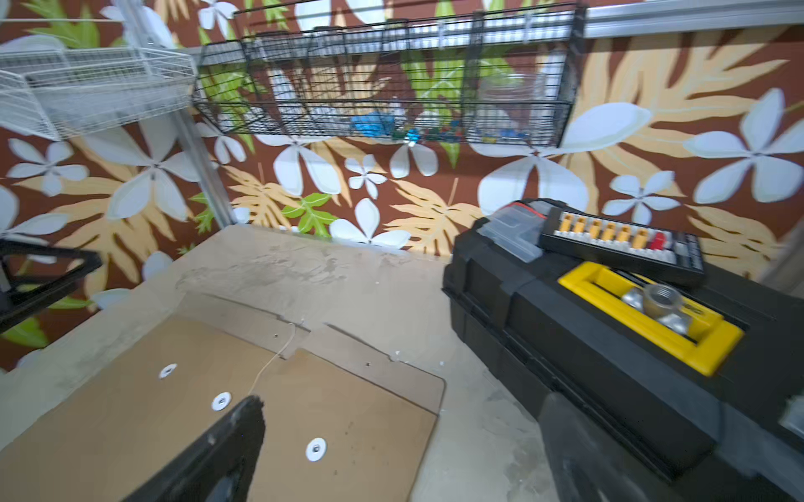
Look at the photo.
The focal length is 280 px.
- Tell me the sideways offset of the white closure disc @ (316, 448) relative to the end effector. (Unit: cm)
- 11 cm to the left
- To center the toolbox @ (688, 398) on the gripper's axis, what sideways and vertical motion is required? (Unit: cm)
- 20 cm to the right / 9 cm down
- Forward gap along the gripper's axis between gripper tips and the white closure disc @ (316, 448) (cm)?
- approximately 15 cm
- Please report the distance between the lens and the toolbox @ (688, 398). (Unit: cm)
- approximately 20 cm
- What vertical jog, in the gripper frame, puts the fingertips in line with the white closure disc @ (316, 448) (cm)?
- 28 cm down
